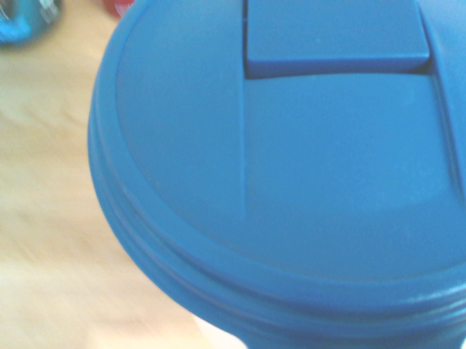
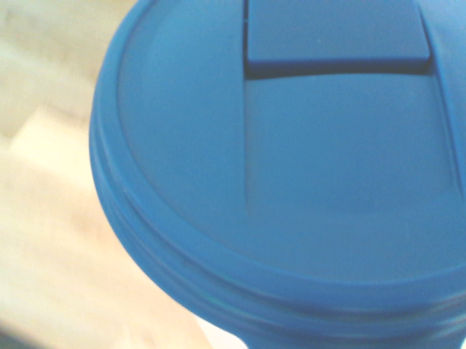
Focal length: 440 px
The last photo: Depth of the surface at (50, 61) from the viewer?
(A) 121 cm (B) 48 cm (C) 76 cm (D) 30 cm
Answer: B
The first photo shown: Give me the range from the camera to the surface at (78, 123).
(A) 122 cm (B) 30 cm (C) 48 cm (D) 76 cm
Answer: C
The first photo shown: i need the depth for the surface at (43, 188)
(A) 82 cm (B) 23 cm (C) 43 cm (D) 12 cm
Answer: C
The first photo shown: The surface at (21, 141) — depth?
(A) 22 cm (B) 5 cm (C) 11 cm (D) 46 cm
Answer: D
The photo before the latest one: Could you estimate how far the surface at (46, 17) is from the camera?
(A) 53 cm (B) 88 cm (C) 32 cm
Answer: A
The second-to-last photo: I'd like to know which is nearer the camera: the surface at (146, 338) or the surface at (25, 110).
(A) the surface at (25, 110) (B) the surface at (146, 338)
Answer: B
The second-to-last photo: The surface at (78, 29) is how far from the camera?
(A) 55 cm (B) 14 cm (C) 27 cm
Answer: A
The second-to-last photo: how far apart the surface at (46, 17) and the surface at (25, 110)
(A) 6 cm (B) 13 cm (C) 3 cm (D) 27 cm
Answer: B
